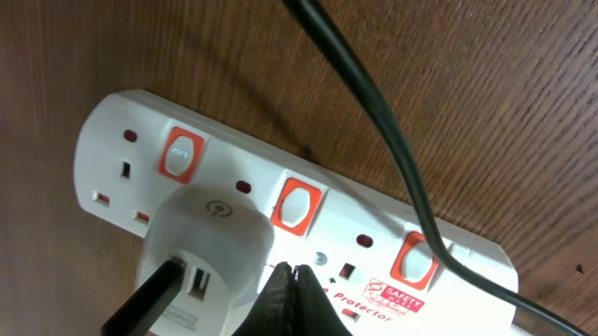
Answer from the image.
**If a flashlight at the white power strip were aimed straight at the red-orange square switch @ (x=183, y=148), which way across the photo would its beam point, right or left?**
Left.

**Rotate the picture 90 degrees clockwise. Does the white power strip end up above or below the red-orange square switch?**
Below.

